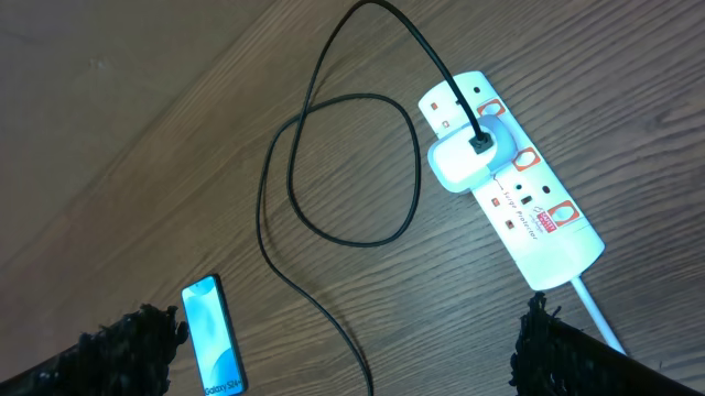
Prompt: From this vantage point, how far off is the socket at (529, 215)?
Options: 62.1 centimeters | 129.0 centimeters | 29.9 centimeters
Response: 29.9 centimeters

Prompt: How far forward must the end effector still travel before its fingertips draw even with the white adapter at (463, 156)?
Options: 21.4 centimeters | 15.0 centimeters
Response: 21.4 centimeters

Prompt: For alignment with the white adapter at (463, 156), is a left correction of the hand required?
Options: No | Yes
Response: No

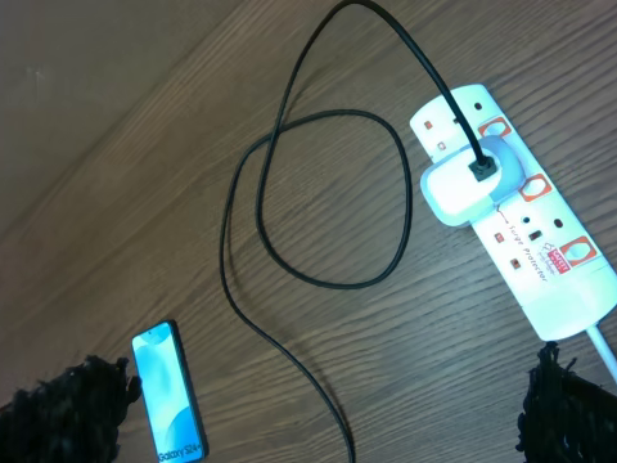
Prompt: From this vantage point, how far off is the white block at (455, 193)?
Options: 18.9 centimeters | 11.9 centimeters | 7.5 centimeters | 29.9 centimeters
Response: 29.9 centimeters

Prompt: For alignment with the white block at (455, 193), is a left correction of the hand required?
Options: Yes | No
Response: No

